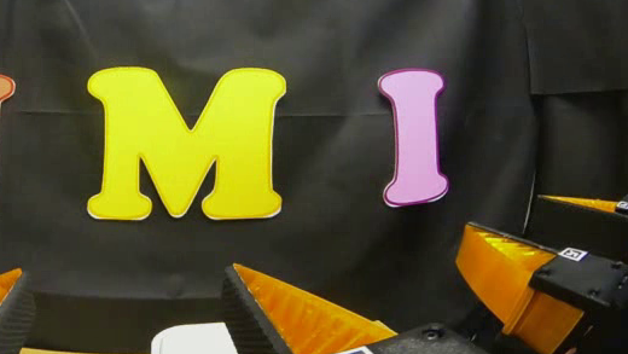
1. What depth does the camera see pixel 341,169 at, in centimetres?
68.7 centimetres
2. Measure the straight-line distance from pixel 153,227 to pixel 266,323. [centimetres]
49.5 centimetres
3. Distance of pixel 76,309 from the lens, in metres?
0.511 metres
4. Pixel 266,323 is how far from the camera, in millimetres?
114 millimetres
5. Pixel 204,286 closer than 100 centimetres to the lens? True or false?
True
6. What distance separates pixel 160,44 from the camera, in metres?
0.547 metres
